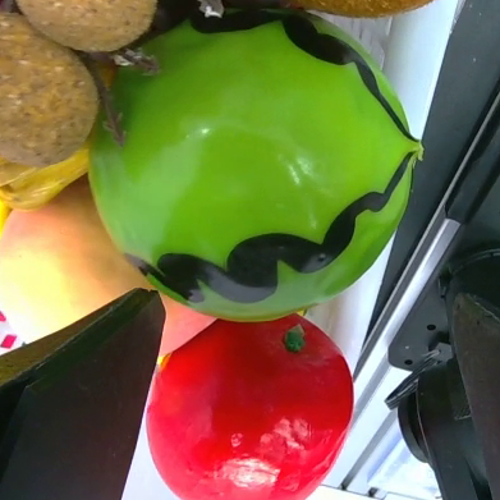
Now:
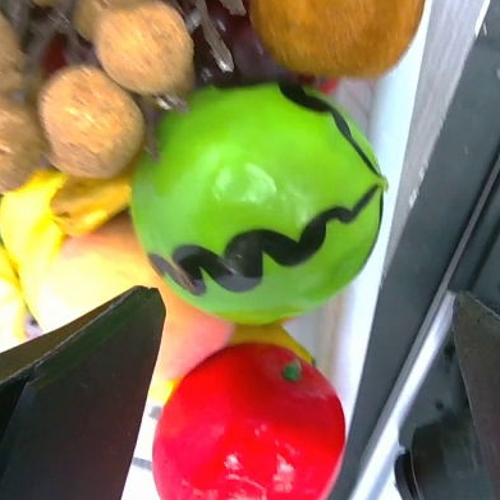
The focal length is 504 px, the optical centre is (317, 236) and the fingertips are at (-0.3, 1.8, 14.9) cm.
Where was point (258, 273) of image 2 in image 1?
[272, 283]
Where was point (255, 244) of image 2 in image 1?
[267, 252]
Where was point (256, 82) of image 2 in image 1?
[250, 20]
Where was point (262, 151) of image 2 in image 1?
[270, 128]
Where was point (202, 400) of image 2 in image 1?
[196, 379]
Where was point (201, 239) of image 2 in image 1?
[195, 247]
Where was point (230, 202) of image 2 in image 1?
[231, 199]
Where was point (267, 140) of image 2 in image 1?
[275, 111]
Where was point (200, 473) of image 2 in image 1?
[201, 456]
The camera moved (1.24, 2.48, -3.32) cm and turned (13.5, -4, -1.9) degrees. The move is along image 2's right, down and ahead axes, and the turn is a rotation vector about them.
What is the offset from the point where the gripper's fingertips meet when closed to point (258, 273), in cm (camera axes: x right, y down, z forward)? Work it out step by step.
Same point in image 1: (272, 283)
Lens distortion: small
Without the rotation = (272, 283) rotated by (-13.5, 4, 1.9) degrees = (302, 406)
Shift in y = 406 - 273 = 133 px
Pixels from centre = 406 - 236 = 170 px
Depth = (focal length × move down - pixels from centre × move ahead) / shift = (504 × 2.48 - 170 × (-3.32)) / 133 = (1249.92 - (-564.4)) / 133 = 1814.32 / 133 = 13.6 cm
Right of the camera = (x - centre x) × depth / focal length = (258 - 317) × 13.6 / 504 = -1.6 cm
Down from the camera = (y - centre y) × depth / focal length = (273 - 236) × 13.6 / 504 = 1.0 cm
From the fingertips = (right, down, depth) - fingertips = (-1.6, 1.0, 13.6) - (-0.3, 1.8, 14.9) = (-1.3, -0.8, -1.3) cm
If I closed now, would that point be between the fingertips? maybe
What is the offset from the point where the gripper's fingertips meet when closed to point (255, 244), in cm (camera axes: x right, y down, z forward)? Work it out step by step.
Same point in image 1: (267, 252)
Lens distortion: small
Without the rotation = (267, 252) rotated by (-13.5, 4, 1.9) degrees = (299, 373)
Shift in y = 373 - 244 = 129 px
Pixels from centre = 373 - 236 = 137 px
Depth = (focal length × move down - pixels from centre × move ahead) / shift = (504 × 2.48 - 137 × (-3.32)) / 129 = (1249.92 - (-454.84)) / 129 = 1704.76 / 129 = 13.2 cm
Right of the camera = (x - centre x) × depth / focal length = (255 - 317) × 13.2 / 504 = -1.6 cm
Down from the camera = (y - centre y) × depth / focal length = (244 - 236) × 13.2 / 504 = 0.2 cm
From the fingertips = (right, down, depth) - fingertips = (-1.6, 0.2, 13.2) - (-0.3, 1.8, 14.9) = (-1.3, -1.6, -1.7) cm
If I closed now, would that point be between the fingertips? no
